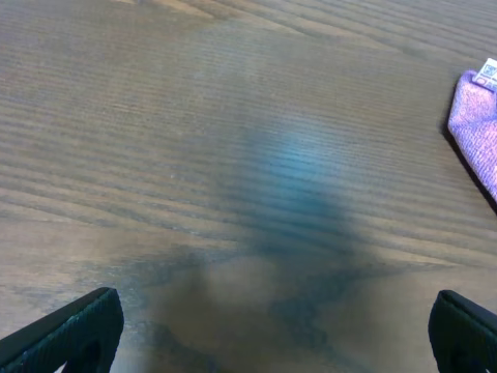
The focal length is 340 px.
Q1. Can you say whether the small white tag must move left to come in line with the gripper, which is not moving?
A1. Yes

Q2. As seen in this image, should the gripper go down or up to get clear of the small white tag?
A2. Down

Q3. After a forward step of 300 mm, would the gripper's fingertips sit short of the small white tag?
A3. No

